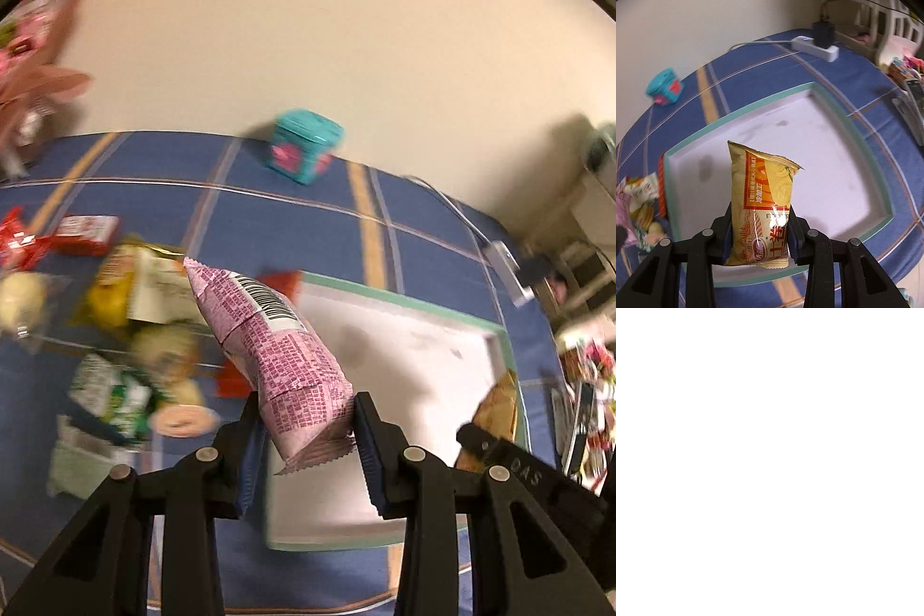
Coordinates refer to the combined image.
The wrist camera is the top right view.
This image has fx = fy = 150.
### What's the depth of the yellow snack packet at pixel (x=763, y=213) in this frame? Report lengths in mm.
~82 mm

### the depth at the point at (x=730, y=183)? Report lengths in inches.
~8.0 in

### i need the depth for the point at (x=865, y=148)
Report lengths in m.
~0.164 m

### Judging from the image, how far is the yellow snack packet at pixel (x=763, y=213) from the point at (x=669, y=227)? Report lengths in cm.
~22.8 cm

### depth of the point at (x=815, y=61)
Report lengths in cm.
~28.4 cm

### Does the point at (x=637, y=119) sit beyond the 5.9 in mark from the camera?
Yes

